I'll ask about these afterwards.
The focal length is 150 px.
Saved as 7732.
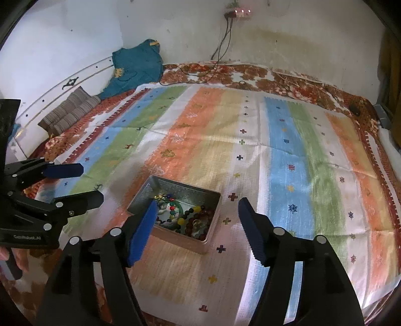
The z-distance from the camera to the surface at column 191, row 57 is 92.8 cm.
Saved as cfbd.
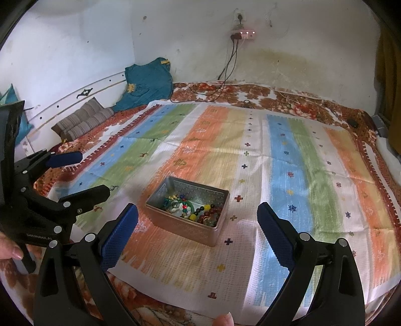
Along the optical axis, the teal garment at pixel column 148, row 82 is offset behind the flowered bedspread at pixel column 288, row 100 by 19.1 cm.
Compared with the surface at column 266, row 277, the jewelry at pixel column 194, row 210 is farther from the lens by 13.2 cm.
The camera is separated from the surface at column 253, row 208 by 31.8 cm.
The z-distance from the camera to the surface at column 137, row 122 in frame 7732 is 52.9 cm.
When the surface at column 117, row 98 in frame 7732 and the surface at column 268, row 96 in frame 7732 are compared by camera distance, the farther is the surface at column 117, row 98 in frame 7732.
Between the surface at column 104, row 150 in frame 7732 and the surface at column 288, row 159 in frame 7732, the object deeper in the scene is the surface at column 104, row 150 in frame 7732.
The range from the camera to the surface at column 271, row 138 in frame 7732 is 43.2 cm.
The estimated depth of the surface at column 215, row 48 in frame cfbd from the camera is 88.1 cm.
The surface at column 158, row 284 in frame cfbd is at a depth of 19.4 cm.
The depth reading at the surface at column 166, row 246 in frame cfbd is 25.9 cm.
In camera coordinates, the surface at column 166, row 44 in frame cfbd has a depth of 96.8 cm.
